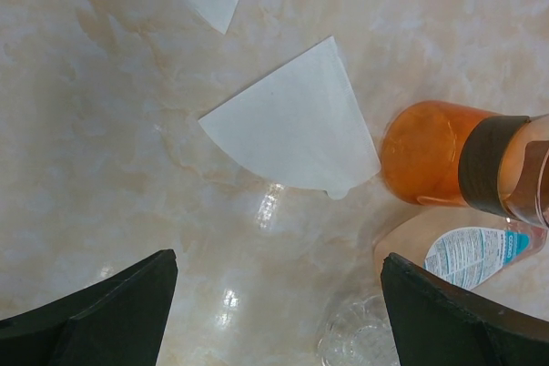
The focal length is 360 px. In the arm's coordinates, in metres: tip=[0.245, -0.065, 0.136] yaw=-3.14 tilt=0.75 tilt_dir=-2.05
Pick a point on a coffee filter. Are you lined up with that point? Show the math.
Coffee filter: pixel (292, 120)
Spot straight below the gripper: (211, 208)
Offset right in the picture: about 0.064 m
Offset up in the picture: about 0.063 m
Picture right, in the arm's axes = (cos(yaw), sin(yaw)) = (cos(-3.14), sin(-3.14)) = (-1.000, -0.002)
Picture up, in the arm's axes = (-sin(yaw), cos(yaw)) = (0.002, -1.000)
Move = offset right * picture right + offset up * picture up = 0.064 * (-1.000, -0.002) + 0.063 * (0.002, -1.000) = (-0.064, -0.063) m
Target = tip + move = (0.245, -0.065) + (-0.064, -0.063) = (0.181, -0.128) m
Length of the move = sqrt((-0.064)^2 + (-0.063)^2) = 0.090 m
Lined up (within 0.02 m)? 0.090 >= 0.02, so no
